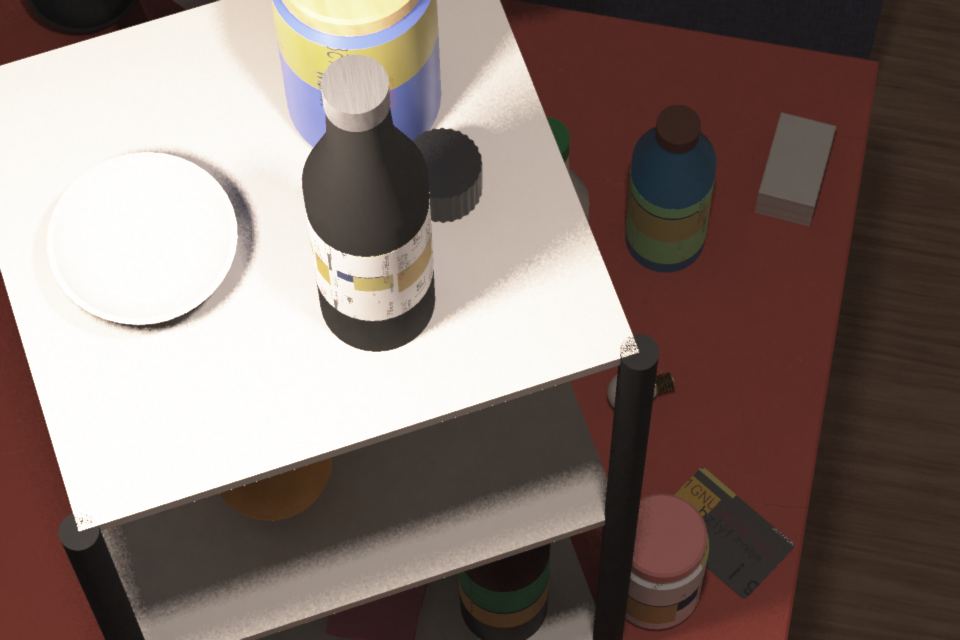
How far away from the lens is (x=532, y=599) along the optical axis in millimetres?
1792

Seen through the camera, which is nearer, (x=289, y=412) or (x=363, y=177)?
(x=363, y=177)

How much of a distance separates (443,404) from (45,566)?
584 mm

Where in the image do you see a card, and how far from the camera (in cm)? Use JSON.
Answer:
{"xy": [735, 534], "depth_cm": 190.3}

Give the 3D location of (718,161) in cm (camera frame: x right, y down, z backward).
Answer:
(17.5, -11.6, -202.0)

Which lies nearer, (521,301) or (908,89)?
(521,301)

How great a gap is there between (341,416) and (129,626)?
0.646 feet

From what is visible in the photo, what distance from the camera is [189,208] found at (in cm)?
143.8

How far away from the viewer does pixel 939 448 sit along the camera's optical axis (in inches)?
110.81

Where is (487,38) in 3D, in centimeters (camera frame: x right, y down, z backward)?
(0.4, -15.2, -148.9)

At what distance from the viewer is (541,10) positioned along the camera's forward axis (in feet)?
6.802

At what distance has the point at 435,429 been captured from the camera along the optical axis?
65.45 inches

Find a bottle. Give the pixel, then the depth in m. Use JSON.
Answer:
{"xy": [670, 192], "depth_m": 1.871}

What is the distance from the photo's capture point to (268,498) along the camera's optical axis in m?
1.591

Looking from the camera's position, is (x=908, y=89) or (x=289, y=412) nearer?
(x=289, y=412)

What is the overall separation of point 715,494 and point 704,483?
1.1 cm

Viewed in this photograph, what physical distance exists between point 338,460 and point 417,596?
242 millimetres

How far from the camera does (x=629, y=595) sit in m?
1.826

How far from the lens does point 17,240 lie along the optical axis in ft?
4.734
